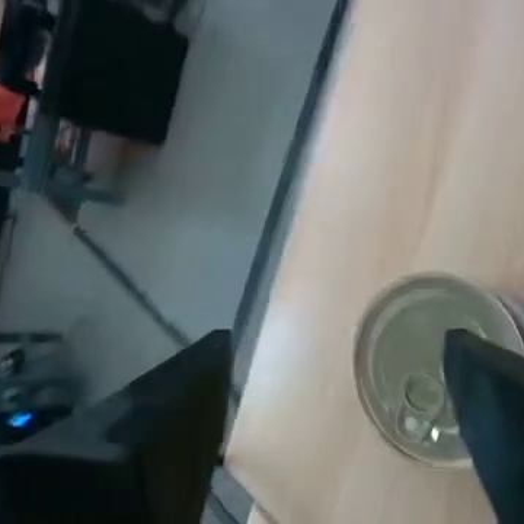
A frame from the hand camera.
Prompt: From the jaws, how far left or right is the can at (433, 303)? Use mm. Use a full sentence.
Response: The off-center distance of the can at (433, 303) from the gripper centerline is 52 millimetres right.

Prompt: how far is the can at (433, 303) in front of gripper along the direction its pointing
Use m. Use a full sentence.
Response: The approach-axis offset between the TCP and the can at (433, 303) is 0.103 metres.

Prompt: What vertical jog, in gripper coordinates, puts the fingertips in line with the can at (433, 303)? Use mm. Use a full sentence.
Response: The up/down move of the end effector in its own frame that lines it up with the can at (433, 303) is 35 millimetres down.

